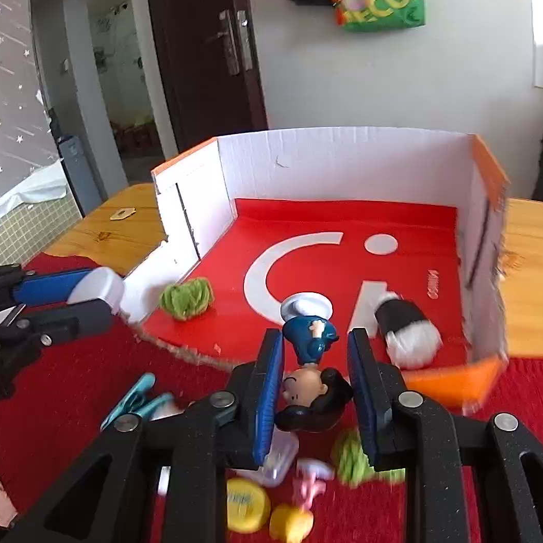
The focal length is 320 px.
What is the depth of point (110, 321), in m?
0.135
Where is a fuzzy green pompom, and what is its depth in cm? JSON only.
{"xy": [187, 297], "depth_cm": 24.3}
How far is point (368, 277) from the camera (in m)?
0.275
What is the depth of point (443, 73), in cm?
103.0
